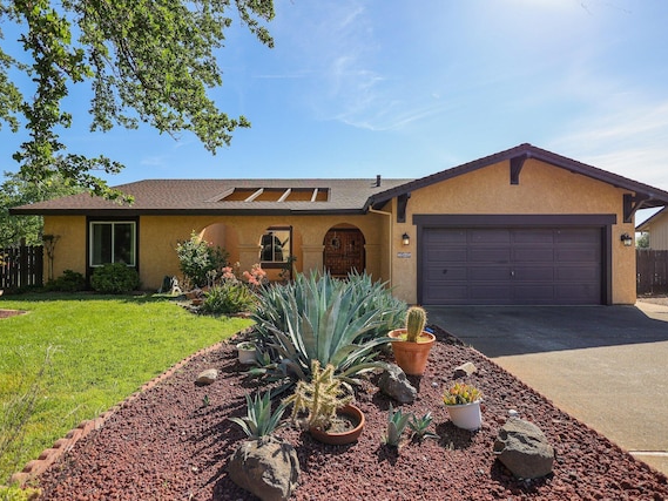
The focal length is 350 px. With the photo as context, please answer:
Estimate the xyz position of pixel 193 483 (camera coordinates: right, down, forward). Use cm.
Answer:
(-88, 146, 219)

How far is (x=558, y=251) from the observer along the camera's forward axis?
998 cm

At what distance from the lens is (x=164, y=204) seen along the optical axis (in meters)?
12.5

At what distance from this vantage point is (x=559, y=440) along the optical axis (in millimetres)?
2705

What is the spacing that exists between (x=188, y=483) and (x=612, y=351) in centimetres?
624

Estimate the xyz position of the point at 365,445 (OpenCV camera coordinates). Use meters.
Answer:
(0.23, 1.43, 2.56)

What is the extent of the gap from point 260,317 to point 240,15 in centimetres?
512

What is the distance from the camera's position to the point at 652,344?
5.87 m

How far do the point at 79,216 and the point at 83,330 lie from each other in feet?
26.4

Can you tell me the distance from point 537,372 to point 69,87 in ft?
23.7

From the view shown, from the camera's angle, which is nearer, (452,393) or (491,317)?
(452,393)

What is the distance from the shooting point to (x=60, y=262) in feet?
41.4

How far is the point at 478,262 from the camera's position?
9922 mm

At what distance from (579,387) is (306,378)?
321cm

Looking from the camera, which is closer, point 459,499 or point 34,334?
point 459,499

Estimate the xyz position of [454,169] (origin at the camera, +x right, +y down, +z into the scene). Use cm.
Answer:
(322, -215, 925)

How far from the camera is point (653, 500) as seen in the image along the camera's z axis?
2.08m

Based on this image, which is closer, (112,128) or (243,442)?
(243,442)

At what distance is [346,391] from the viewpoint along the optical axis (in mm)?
3212

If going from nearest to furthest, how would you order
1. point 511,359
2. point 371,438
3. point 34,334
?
point 371,438 → point 511,359 → point 34,334

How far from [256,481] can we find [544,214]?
407 inches

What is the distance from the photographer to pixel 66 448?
8.64 ft

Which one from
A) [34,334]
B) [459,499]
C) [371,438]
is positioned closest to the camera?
[459,499]
